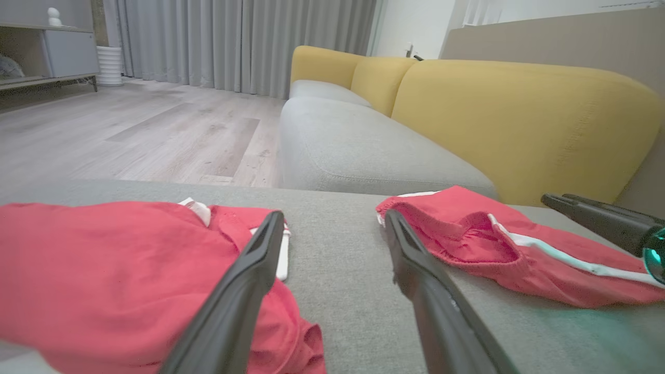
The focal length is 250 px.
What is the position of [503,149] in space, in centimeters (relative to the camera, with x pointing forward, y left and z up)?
(76.2, -51.9, 15.1)

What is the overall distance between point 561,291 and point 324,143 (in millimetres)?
587

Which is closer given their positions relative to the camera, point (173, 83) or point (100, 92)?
point (100, 92)

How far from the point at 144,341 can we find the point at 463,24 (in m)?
2.055

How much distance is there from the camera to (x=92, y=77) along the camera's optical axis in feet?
6.781

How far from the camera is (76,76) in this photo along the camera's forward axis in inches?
72.55

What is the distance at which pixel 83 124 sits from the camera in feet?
4.700

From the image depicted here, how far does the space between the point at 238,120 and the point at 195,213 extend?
205.5 cm

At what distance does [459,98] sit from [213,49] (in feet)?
10.159

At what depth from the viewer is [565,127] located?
0.601m

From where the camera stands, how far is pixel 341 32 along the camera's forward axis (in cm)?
311.3

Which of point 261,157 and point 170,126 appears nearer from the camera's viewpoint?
point 261,157

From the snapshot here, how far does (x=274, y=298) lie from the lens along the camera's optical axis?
0.172 meters

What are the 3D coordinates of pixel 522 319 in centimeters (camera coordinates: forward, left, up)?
(22.0, -16.9, -10.7)

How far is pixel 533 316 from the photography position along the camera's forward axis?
22.5 centimetres

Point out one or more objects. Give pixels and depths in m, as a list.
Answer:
- shorts (467,244): 0.282 m
- shirt (104,259): 0.147 m
- yellow backrest (519,119): 0.717 m

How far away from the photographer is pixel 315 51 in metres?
2.511

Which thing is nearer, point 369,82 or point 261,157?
point 261,157
